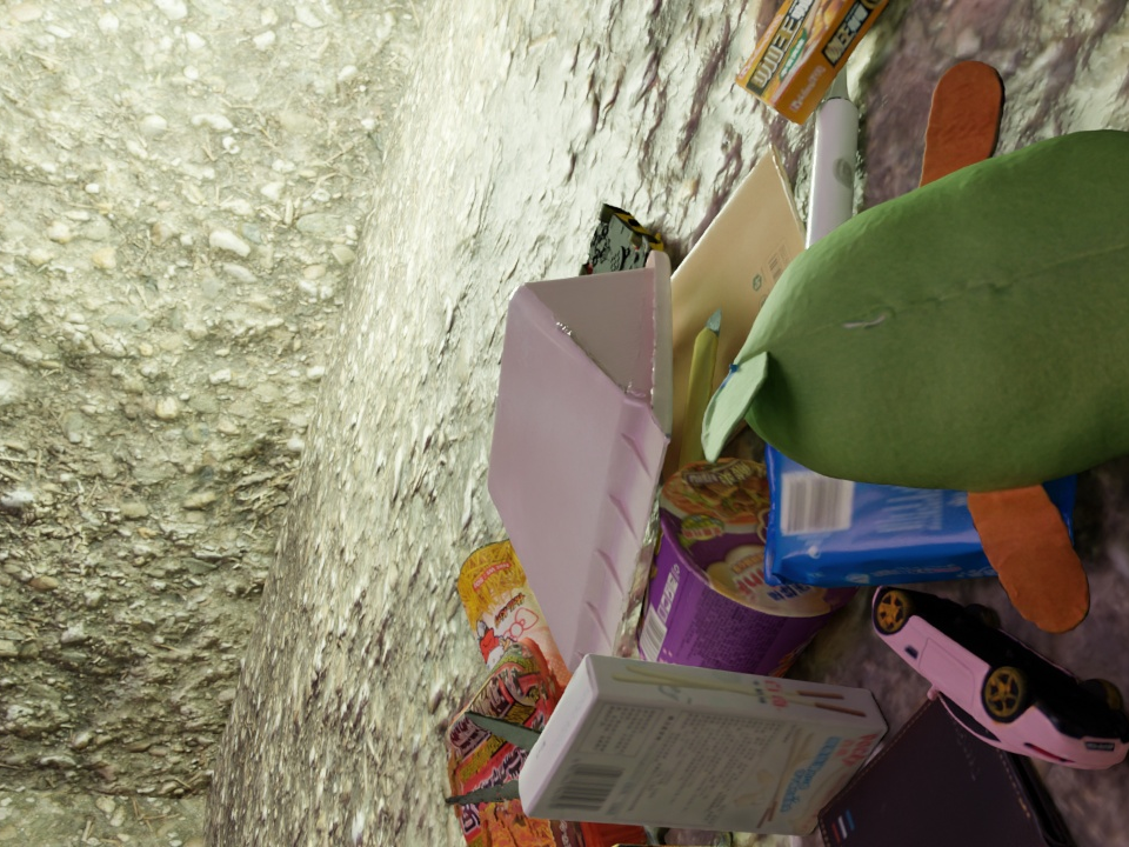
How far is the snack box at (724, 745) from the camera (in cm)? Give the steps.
Endpoints: (541, 731), (862, 766)
Physical size ≈ 15.2 cm
Size in the image = sqrt((862 - 541)^2 + (766 - 731)^2) = 323 px
Focal length ≈ 1080 px
Depth = focal length * physical size / size in the image = 1080 * 15.2 / 323 = 50.8 cm
